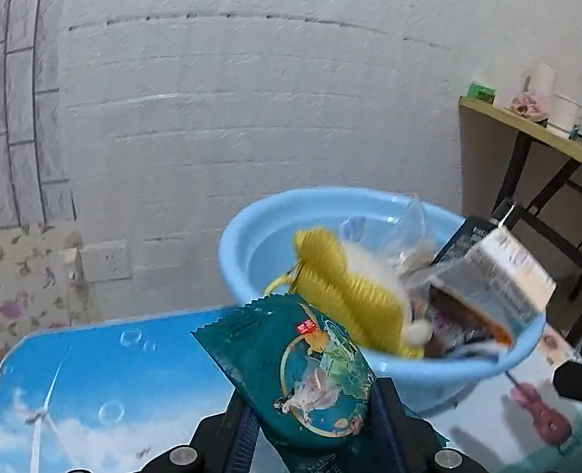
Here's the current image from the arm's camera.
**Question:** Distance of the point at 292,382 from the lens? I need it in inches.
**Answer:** 3.9

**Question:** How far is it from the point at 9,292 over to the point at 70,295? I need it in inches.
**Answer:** 6.9

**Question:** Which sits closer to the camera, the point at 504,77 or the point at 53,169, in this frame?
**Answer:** point at 53,169

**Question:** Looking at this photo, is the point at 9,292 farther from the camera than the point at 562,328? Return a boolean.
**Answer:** false

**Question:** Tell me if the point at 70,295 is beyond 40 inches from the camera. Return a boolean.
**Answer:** false

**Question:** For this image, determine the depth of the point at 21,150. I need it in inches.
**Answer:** 22.8

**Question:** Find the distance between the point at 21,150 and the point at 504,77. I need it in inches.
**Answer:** 44.9

